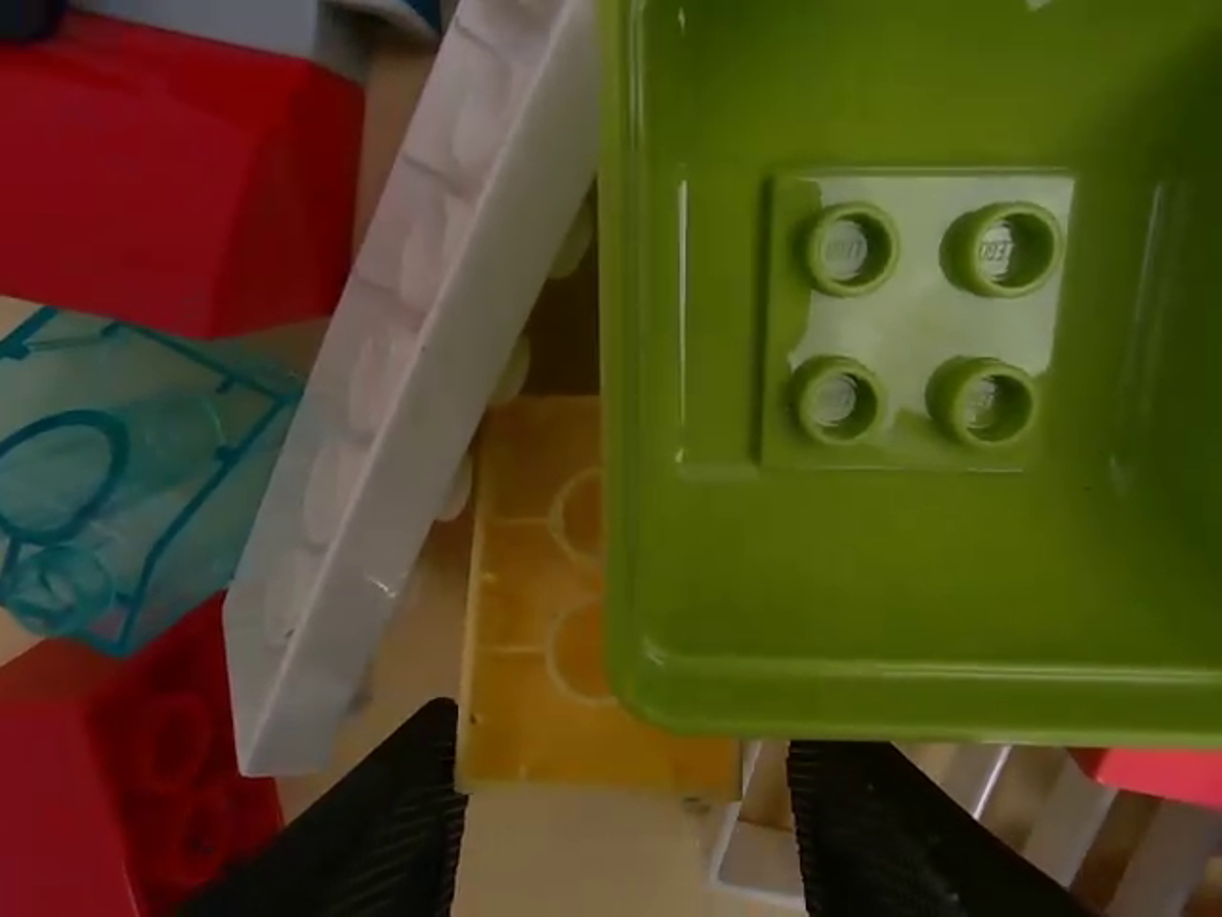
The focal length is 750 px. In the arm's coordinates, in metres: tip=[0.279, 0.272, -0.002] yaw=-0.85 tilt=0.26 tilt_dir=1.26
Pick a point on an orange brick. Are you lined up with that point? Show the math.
Orange brick: pixel (526, 660)
Spot straight below the gripper: (631, 736)
Error right in the picture ≈ -0.011 m
Error up in the picture ≈ 0.013 m
Picture right, in the arm's axes = (cos(yaw), sin(yaw)) = (cos(-0.85), sin(-0.85)) = (0.660, -0.751)
Picture up, in the arm's axes = (-sin(yaw), cos(yaw)) = (0.751, 0.660)
Move = error right · picture right + error up · picture up = -0.011 · (0.660, -0.751) + 0.013 · (0.751, 0.660) = (0.003, 0.017) m
Target = tip + move = (0.279, 0.272) + (0.003, 0.017) = (0.282, 0.289) m
Length of the move = √(0.003² + 0.017²) = 0.017 m
Lined up (within 0.02 m)? 0.017 < 0.02, so yes
